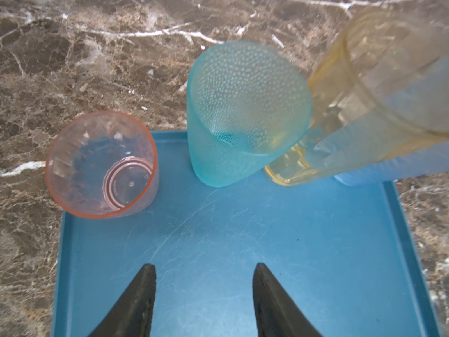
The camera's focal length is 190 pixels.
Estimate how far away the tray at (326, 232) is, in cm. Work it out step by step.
True size ≈ 38.4 cm
Opposite edges: (61, 234), (410, 234)
Size in pixels = 410 - 61 = 349 px
Distance = focal length × true size / size in pixels = 190 × 38.4 / 349 = 20.9 cm
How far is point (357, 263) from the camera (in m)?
0.216
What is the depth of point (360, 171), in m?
0.207
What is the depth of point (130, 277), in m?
0.184
